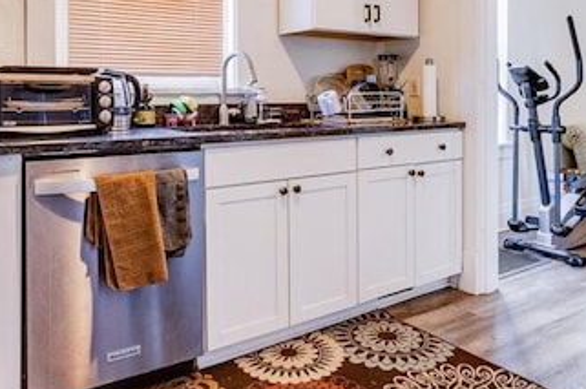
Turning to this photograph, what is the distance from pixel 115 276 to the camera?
1845mm

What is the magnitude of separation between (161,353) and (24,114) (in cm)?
104

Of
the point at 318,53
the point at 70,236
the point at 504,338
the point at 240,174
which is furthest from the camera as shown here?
the point at 318,53

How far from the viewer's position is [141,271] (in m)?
1.88

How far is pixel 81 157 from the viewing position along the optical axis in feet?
5.80

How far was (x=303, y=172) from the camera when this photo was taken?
2.32m

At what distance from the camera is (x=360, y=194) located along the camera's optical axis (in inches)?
100.0

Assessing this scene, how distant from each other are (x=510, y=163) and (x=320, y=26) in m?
2.62

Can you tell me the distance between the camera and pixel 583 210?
12.7ft

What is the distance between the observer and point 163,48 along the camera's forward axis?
258 cm

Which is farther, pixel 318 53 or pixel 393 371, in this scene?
pixel 318 53

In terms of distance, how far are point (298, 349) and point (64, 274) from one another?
3.55ft

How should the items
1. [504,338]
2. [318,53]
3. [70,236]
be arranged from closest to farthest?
[70,236]
[504,338]
[318,53]

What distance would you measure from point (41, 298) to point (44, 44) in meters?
1.11

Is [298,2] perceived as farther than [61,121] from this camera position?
Yes

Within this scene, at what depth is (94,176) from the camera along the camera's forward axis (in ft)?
5.88

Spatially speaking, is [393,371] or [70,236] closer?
[70,236]

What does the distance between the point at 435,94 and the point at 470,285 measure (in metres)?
1.11

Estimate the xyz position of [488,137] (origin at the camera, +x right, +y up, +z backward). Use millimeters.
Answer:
(1095, 330, -2913)

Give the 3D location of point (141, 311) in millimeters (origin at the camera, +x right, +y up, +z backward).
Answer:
(-556, -414, -1983)

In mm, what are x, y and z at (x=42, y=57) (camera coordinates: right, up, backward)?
(-1097, 605, -2207)

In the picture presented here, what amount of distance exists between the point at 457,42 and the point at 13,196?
7.79 ft

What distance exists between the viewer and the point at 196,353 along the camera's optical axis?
7.06ft
